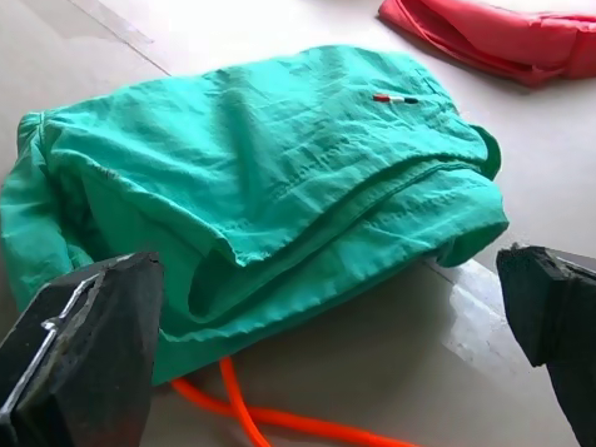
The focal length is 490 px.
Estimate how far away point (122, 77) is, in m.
0.368
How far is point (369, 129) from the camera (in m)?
0.251
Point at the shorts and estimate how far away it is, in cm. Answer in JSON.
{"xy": [263, 200], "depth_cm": 21.9}
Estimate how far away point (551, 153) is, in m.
0.327
